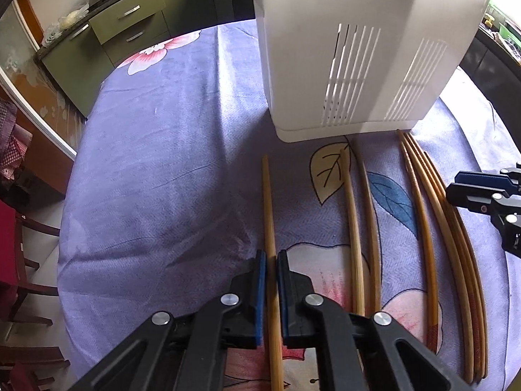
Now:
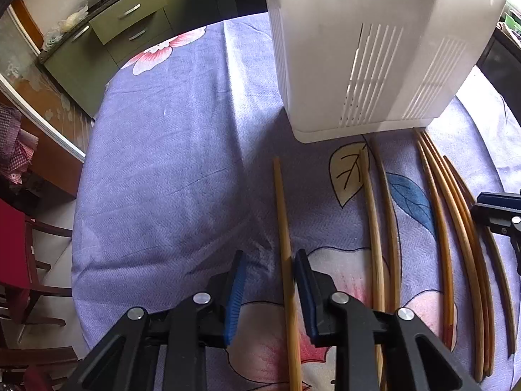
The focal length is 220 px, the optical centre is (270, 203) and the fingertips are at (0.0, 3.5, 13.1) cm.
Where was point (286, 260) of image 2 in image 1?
[270, 257]
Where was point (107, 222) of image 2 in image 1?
[94, 214]
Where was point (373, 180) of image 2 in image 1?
[353, 179]
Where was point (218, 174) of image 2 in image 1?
[202, 170]
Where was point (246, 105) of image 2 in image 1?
[233, 106]
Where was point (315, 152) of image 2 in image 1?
[297, 151]
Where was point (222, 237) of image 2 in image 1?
[202, 230]
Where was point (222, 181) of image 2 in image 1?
[205, 177]
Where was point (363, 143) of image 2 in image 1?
[345, 144]
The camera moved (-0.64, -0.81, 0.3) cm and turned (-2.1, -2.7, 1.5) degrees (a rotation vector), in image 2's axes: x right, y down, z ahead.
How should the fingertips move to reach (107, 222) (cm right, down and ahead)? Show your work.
In image 1: (94, 214)
Lens distortion: significant, but it mostly cancels in the depth
With the camera's turn undone = (94, 214) rotated by (2.1, 2.7, -1.5) degrees = (111, 210)
Shift in y = 210 − 222 = -12 px
Pixels from centre = 210 − 203 = 7 px
Depth = (focal length × move down − pixels from centre × move ahead) ÷ shift = (220 × (-0.81) − 7 × 0.3) ÷ (-12) = (-178.2 − 2.1) ÷ (-12) = -180.3 ÷ (-12) = 15.0 cm
Right of the camera ≈ -13.9 cm
Down from the camera ≈ 1.6 cm
From the fingertips = (right, down, depth) − fingertips = (-13.9, 1.6, 15.0) − (0.0, 3.5, 13.1) = (-13.9, -1.9, 1.9) cm
Between the fingers? no
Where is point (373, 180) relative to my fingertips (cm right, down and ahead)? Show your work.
In image 1: (353, 179)
Lens distortion: small
With the camera's turn undone = (353, 179) rotated by (2.1, 2.7, -1.5) degrees = (365, 168)
Shift in y = 168 − 180 = -12 px
Pixels from centre = 168 − 203 = -35 px
Depth = (focal length × move down − pixels from centre × move ahead) ÷ shift = (220 × (-0.81) − (-35) × 0.3) ÷ (-12) = (-178.2 − (-10.5)) ÷ (-12) = -167.7 ÷ (-12) = 14.0 cm
Right of the camera ≈ 7.2 cm
Down from the camera ≈ -1.6 cm
From the fingertips = (right, down, depth) − fingertips = (7.2, -1.6, 14.0) − (0.0, 3.5, 13.1) = (7.2, -5.1, 0.9) cm
Between the fingers? no
